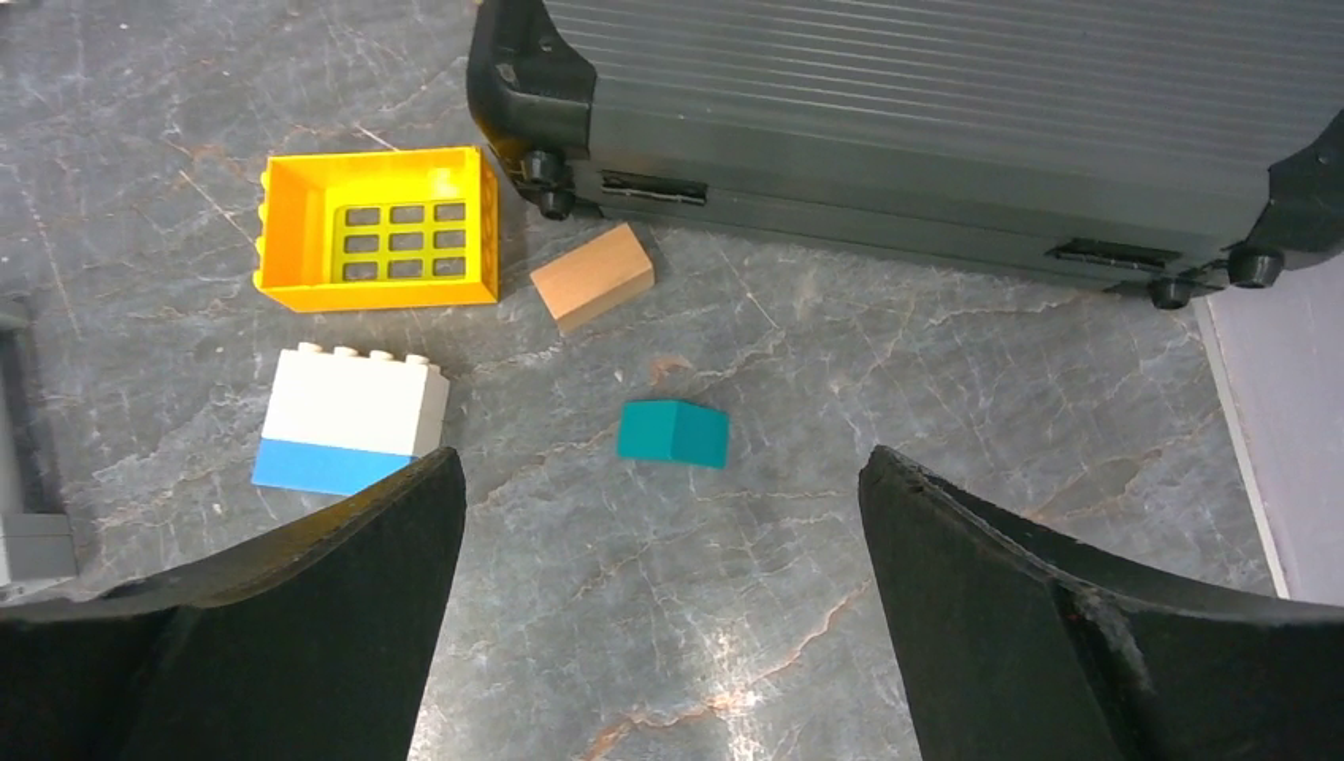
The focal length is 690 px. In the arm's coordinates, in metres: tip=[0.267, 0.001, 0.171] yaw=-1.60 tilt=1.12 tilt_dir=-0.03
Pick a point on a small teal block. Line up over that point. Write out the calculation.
Small teal block: at (674, 432)
Going straight down, the gripper lands at: (666, 502)
Offset right in the picture ≈ 0.003 m
Offset up in the picture ≈ 0.029 m
Picture right, in the arm's axes = (cos(yaw), sin(yaw)) = (cos(-1.60), sin(-1.60)) = (-0.029, -1.000)
Picture up, in the arm's axes = (-sin(yaw), cos(yaw)) = (1.000, -0.029)
Move = offset right × picture right + offset up × picture up = 0.003 × (-0.029, -1.000) + 0.029 × (1.000, -0.029) = (0.029, -0.004) m
Goal = tip + move = (0.267, 0.001) + (0.029, -0.004) = (0.296, -0.003) m
Length of the move = √(0.029² + (-0.004)²) = 0.029 m
Lined up to begin with (within 0.02 m)? 0.029 ≥ 0.02, so no
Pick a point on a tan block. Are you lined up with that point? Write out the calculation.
Tan block: at (599, 276)
Going straight down, the gripper lands at: (666, 502)
Offset right in the picture ≈ -0.029 m
Offset up in the picture ≈ 0.097 m
Picture right, in the arm's axes = (cos(yaw), sin(yaw)) = (cos(-1.60), sin(-1.60)) = (-0.029, -1.000)
Picture up, in the arm's axes = (-sin(yaw), cos(yaw)) = (1.000, -0.029)
Move = offset right × picture right + offset up × picture up = -0.029 × (-0.029, -1.000) + 0.097 × (1.000, -0.029) = (0.098, 0.026) m
Goal = tip + move = (0.267, 0.001) + (0.098, 0.026) = (0.365, 0.027) m
Length of the move = √(0.098² + 0.026²) = 0.101 m
Lined up (within 0.02 m)? 0.101 ≥ 0.02, so no
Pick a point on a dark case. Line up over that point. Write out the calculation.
Dark case: at (1089, 143)
Going straight down, the gripper lands at: (666, 502)
Offset right in the picture ≈ 0.150 m
Offset up in the picture ≈ 0.118 m
Picture right, in the arm's axes = (cos(yaw), sin(yaw)) = (cos(-1.60), sin(-1.60)) = (-0.029, -1.000)
Picture up, in the arm's axes = (-sin(yaw), cos(yaw)) = (1.000, -0.029)
Move = offset right × picture right + offset up × picture up = 0.150 × (-0.029, -1.000) + 0.118 × (1.000, -0.029) = (0.114, -0.153) m
Goal = tip + move = (0.267, 0.001) + (0.114, -0.153) = (0.381, -0.152) m
Length of the move = √(0.114² + (-0.153)²) = 0.191 m
Lined up to begin with (within 0.02 m)? 0.191 ≥ 0.02, so no
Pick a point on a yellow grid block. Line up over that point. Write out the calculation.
Yellow grid block: at (379, 221)
Going straight down, the gripper lands at: (666, 502)
Offset right in the picture ≈ -0.139 m
Offset up in the picture ≈ 0.135 m
Picture right, in the arm's axes = (cos(yaw), sin(yaw)) = (cos(-1.60), sin(-1.60)) = (-0.029, -1.000)
Picture up, in the arm's axes = (-sin(yaw), cos(yaw)) = (1.000, -0.029)
Move = offset right × picture right + offset up × picture up = -0.139 × (-0.029, -1.000) + 0.135 × (1.000, -0.029) = (0.139, 0.135) m
Goal = tip + move = (0.267, 0.001) + (0.139, 0.135) = (0.406, 0.136) m
Length of the move = √(0.139² + 0.135²) = 0.194 m
Lined up to begin with (within 0.02 m)? 0.194 ≥ 0.02, so no
